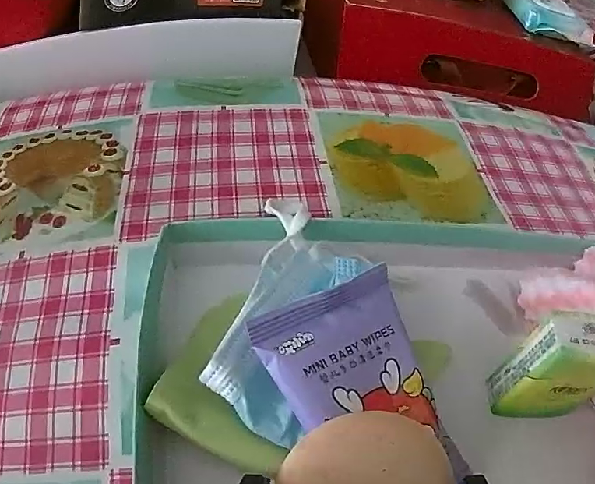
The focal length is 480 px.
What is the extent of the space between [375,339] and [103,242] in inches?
6.44

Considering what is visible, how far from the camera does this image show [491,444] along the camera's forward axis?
7.53 inches

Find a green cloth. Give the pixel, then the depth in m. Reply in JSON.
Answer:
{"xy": [199, 399], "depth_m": 0.173}

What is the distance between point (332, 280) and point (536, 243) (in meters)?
0.13

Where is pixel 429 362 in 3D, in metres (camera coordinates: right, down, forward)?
(0.062, 0.055, 0.212)

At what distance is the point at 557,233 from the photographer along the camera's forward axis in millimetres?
302

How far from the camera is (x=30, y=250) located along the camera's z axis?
248 millimetres

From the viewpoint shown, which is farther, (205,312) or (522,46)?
(522,46)

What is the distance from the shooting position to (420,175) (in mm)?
319

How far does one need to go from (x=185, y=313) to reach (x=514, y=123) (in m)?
0.33

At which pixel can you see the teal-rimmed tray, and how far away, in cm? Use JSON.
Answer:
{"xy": [145, 337], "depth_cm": 18.9}

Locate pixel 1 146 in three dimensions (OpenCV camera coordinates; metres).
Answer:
(-0.218, -0.084, 0.304)

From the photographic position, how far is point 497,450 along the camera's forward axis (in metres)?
0.19

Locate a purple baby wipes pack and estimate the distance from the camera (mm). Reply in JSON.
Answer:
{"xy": [339, 360], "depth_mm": 169}

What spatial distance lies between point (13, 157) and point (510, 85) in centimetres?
49.4

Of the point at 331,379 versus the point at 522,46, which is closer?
the point at 331,379

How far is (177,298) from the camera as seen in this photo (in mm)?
226

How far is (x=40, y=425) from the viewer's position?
0.598ft

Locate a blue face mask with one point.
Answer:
(277, 298)

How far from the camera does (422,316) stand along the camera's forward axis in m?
0.24

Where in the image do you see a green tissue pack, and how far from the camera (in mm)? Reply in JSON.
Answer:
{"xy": [565, 364], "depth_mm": 162}

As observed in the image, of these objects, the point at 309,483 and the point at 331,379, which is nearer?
the point at 309,483
